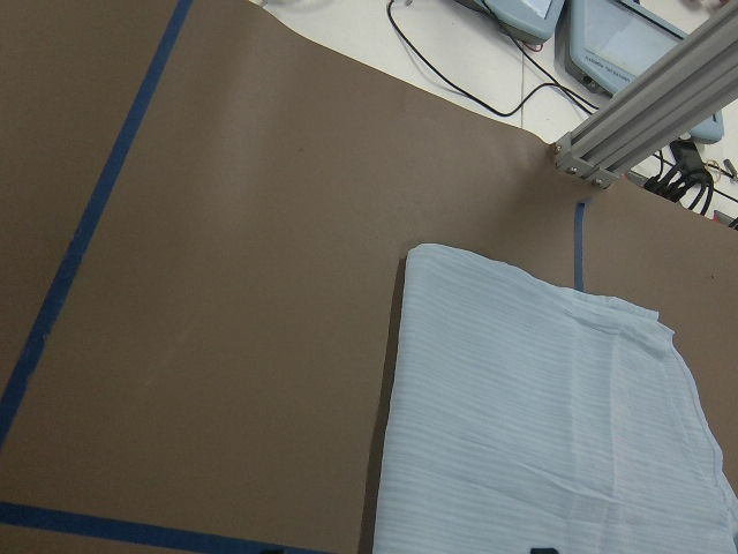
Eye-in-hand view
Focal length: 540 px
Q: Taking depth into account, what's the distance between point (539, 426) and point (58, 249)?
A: 36.3 centimeters
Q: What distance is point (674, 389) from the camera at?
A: 49.2 centimeters
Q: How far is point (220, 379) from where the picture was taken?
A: 34.0 centimeters
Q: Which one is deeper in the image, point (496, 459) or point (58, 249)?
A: Point (496, 459)
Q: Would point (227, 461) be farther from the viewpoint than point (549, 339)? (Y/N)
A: N
